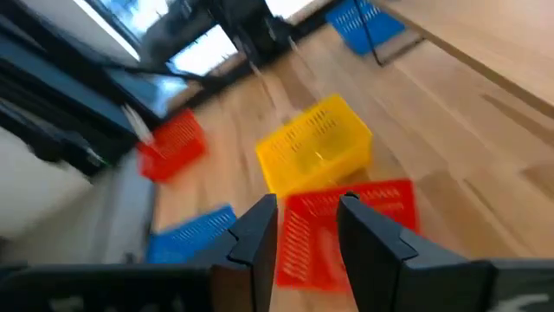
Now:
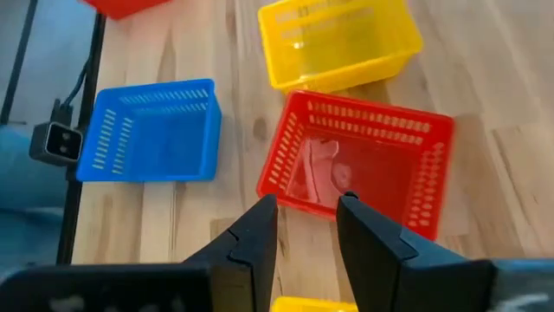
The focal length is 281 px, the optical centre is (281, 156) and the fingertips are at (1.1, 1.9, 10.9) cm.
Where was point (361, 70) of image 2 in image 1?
[336, 165]
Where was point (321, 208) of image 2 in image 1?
[337, 285]
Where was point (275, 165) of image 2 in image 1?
[288, 258]
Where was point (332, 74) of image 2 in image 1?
[317, 174]
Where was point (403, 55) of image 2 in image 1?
[360, 144]
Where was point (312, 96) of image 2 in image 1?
[303, 194]
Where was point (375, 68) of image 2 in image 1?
[346, 160]
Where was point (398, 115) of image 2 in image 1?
[372, 189]
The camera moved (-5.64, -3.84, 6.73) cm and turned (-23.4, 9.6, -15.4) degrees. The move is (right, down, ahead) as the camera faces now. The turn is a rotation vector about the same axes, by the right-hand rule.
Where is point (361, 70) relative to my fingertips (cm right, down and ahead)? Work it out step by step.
Match in image 1: (336, 165)
Lens distortion: small
With the camera's turn undone = (336, 165) rotated by (23.4, -9.6, 15.4) degrees = (302, 56)
Parallax in x = 302 - 361 = -59 px
Pixels from centre = 302 - 281 = 21 px
Depth = (focal length * move right - pixels from centre * move ahead) / parallax = (281 * (-5.64) - 21 * 6.73) / (-59) = (-1584.84 - 141.33) / (-59) = -1726.17 / (-59) = 29.3 cm
Right of the camera = (x - centre x) * depth / focal length = (361 - 281) * 29.3 / 281 = 8.3 cm
Down from the camera = (y - centre y) * depth / focal length = (70 - 156) * 29.3 / 281 = -9.0 cm
From the fingertips = (right, down, depth) - fingertips = (8.3, -9.0, 29.3) - (1.1, 1.9, 10.9) = (7.2, -10.9, 18.4) cm
Would closing now pinch that exact spot? no
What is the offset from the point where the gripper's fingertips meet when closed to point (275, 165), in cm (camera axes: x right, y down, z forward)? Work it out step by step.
Match in image 1: (288, 258)
Lens distortion: small
With the camera's turn undone = (288, 258) rotated by (23.4, -9.6, 15.4) degrees = (230, 133)
Parallax in x = 230 - 275 = -45 px
Pixels from centre = 230 - 281 = -51 px
Depth = (focal length * move right - pixels from centre * move ahead) / parallax = (281 * (-5.64) - (-51) * 6.73) / (-45) = (-1584.84 - (-343.23)) / (-45) = -1241.61 / (-45) = 27.6 cm
Right of the camera = (x - centre x) * depth / focal length = (275 - 281) * 27.6 / 281 = -0.6 cm
Down from the camera = (y - centre y) * depth / focal length = (165 - 156) * 27.6 / 281 = 0.9 cm
From the fingertips = (right, down, depth) - fingertips = (-0.6, 0.9, 27.6) - (1.1, 1.9, 10.9) = (-1.7, -1.0, 16.7) cm
Would closing now pinch that exact spot? no
